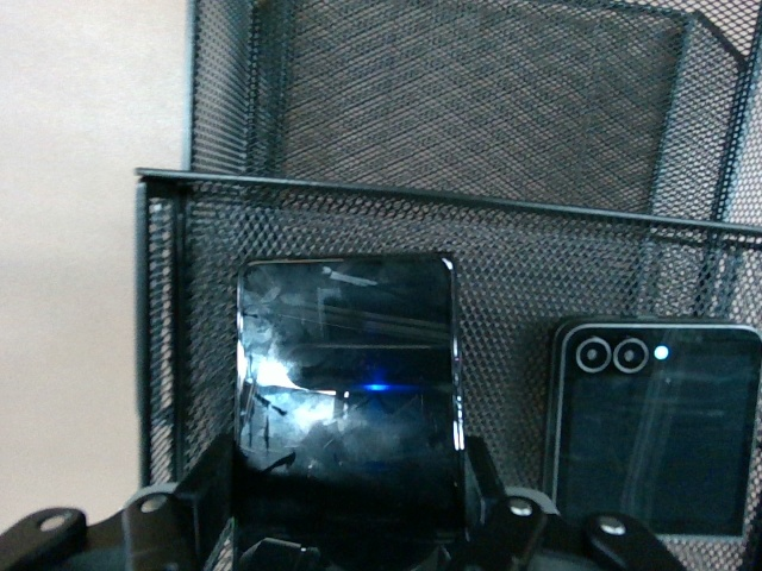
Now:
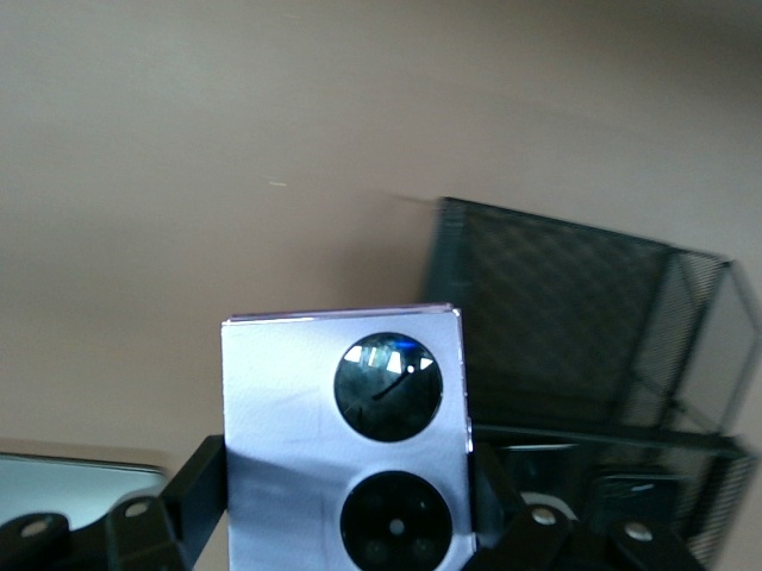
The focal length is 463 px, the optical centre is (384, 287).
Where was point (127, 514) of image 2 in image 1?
on the gripper
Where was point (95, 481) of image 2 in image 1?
out of view
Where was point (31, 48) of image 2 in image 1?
out of view
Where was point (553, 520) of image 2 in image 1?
on the gripper
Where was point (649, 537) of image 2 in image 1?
on the gripper
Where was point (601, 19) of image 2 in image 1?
out of view
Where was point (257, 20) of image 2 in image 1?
out of view
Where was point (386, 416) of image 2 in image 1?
moved
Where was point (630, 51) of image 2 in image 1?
out of view
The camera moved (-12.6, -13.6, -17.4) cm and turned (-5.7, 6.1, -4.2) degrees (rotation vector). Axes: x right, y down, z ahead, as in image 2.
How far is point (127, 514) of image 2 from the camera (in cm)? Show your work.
Same point in image 1: it moves with the camera, so can't triangulate
Depth by eye ≈ 10.6 cm
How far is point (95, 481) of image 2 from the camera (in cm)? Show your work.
Same point in image 1: out of view, so can't triangulate
Depth by eye ≈ 44.1 cm
